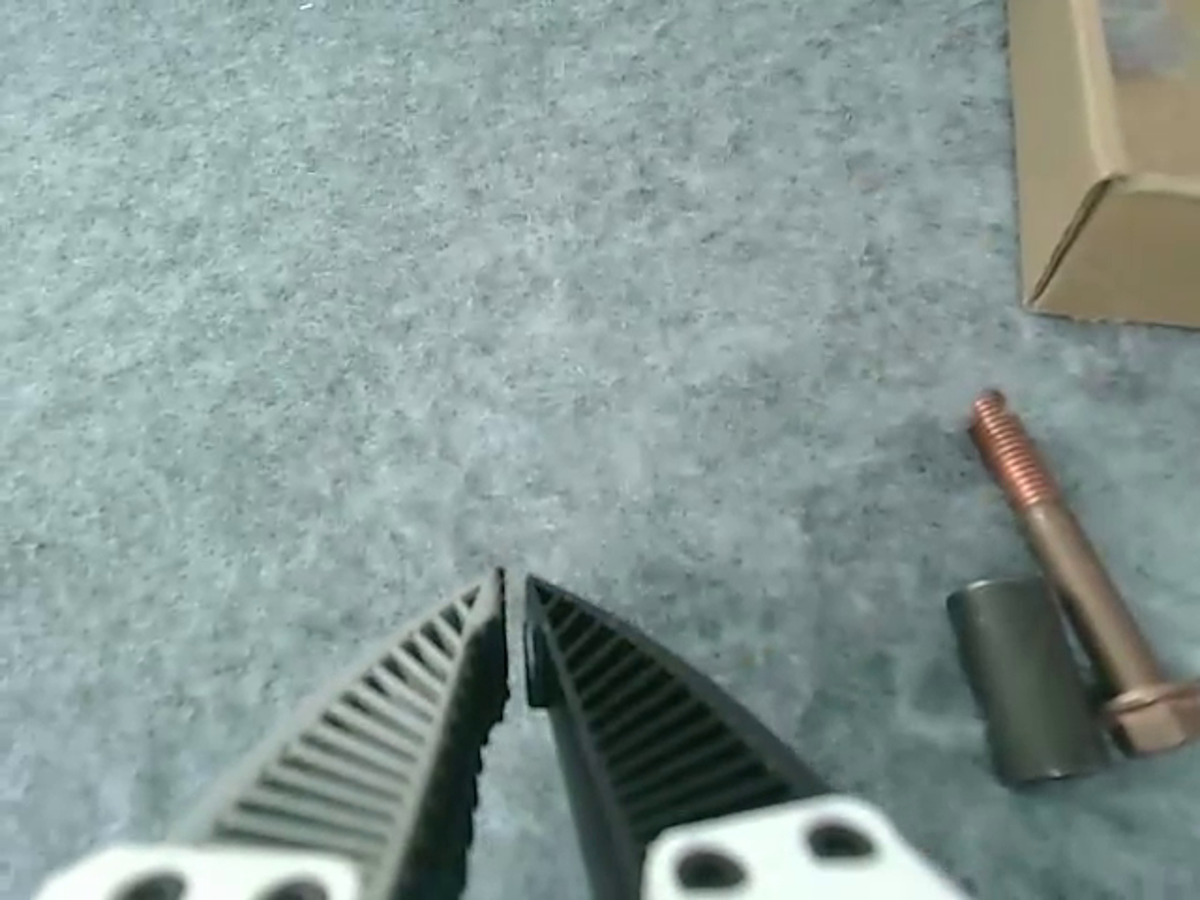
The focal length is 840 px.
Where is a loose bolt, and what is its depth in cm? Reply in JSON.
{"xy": [1064, 563], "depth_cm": 15.6}
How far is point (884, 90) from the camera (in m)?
0.207
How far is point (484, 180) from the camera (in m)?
0.209
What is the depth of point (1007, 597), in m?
0.152
